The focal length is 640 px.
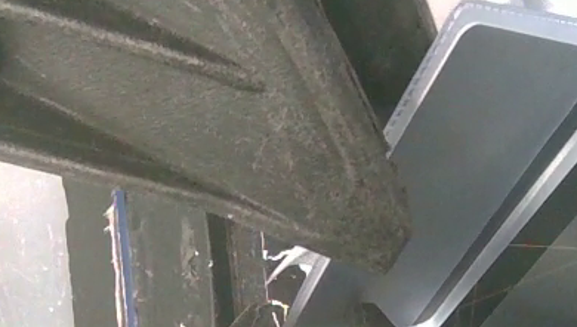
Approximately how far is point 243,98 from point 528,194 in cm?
7.5

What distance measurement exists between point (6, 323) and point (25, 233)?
2.82 inches

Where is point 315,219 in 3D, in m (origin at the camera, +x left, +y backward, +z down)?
(-0.004, -0.099, 0.009)

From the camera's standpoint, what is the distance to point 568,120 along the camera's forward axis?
12.9 centimetres

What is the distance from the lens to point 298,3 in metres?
0.09

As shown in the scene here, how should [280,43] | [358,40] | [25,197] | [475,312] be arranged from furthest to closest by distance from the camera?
[25,197], [475,312], [358,40], [280,43]

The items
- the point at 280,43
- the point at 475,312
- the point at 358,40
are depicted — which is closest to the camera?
the point at 280,43

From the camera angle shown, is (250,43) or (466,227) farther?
(466,227)

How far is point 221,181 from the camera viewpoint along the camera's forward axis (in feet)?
0.34

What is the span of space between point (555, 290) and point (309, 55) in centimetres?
8.1

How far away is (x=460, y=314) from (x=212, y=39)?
9.7 cm

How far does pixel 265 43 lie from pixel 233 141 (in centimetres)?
1.7

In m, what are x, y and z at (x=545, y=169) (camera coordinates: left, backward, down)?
(-0.055, -0.134, 0.001)

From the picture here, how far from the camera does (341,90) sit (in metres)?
0.09

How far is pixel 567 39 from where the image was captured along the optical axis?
0.12 meters

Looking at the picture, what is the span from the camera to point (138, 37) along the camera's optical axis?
90 mm

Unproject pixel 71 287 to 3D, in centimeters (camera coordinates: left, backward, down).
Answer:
(11.4, -34.0, 6.6)

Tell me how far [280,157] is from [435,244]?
0.187 feet

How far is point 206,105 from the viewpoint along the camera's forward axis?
0.10 metres

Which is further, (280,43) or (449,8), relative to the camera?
(449,8)

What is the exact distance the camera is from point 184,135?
0.10m

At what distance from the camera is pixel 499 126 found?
4.80 inches

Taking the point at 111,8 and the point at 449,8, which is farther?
the point at 449,8
